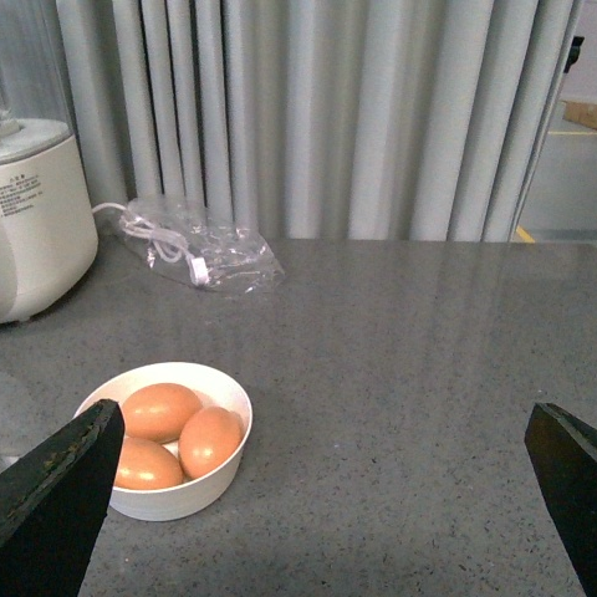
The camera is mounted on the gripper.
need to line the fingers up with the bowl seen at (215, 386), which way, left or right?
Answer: left
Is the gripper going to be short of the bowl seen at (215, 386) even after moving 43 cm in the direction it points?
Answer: nope
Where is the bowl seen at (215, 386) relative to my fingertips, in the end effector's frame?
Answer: left 5.4 cm, down 17.3 cm and forward 22.0 cm
